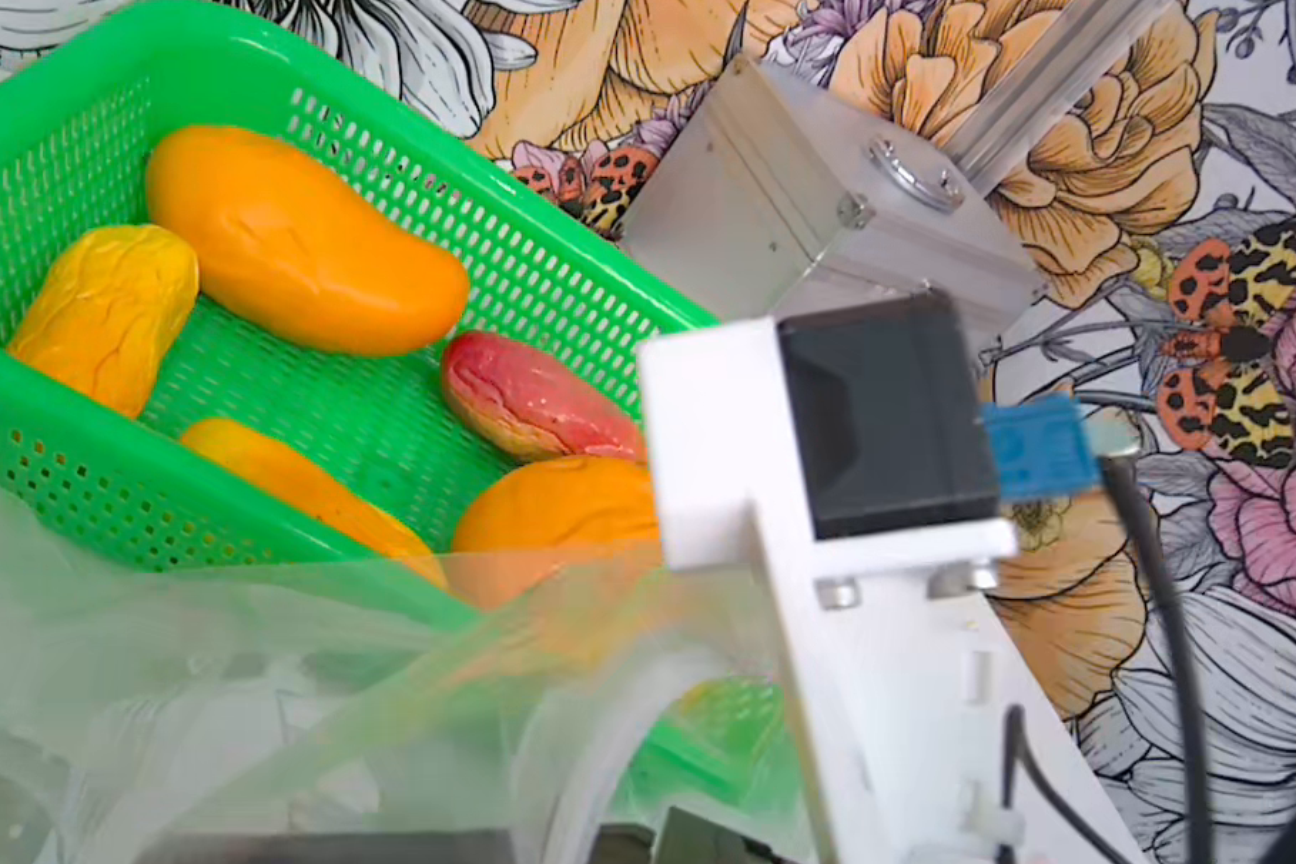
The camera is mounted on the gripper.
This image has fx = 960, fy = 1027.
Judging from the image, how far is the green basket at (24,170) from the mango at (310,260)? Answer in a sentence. The green basket at (24,170) and the mango at (310,260) are 11.9 cm apart.
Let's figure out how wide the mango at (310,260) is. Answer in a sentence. The breadth of the mango at (310,260) is about 7.6 cm.
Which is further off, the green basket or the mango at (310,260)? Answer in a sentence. In terms of distance to the camera, between the green basket and the mango at (310,260) the larger belongs to the mango.
